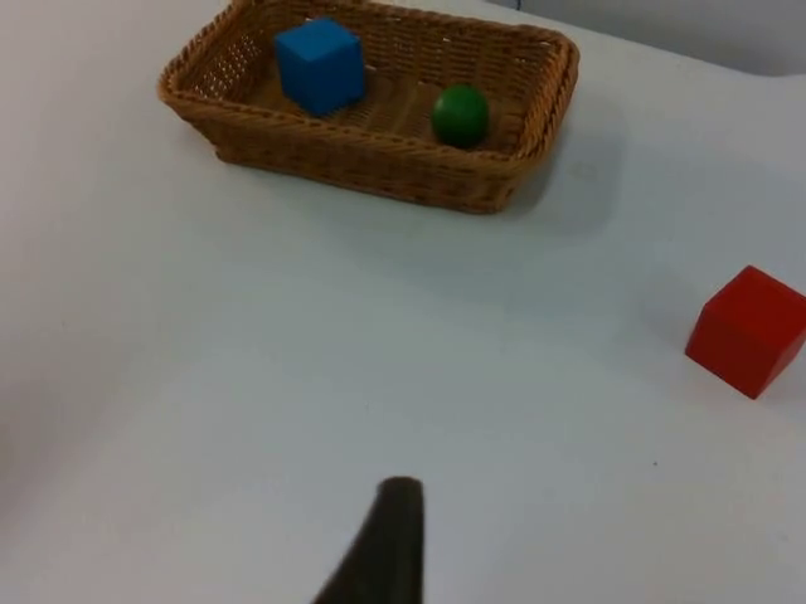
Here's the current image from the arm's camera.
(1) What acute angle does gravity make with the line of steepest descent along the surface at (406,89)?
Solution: 89°
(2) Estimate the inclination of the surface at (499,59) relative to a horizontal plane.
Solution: 71°
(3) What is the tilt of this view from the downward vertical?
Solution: 42°
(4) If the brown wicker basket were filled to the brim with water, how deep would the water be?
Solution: 56 mm
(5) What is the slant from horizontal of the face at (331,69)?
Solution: 90°
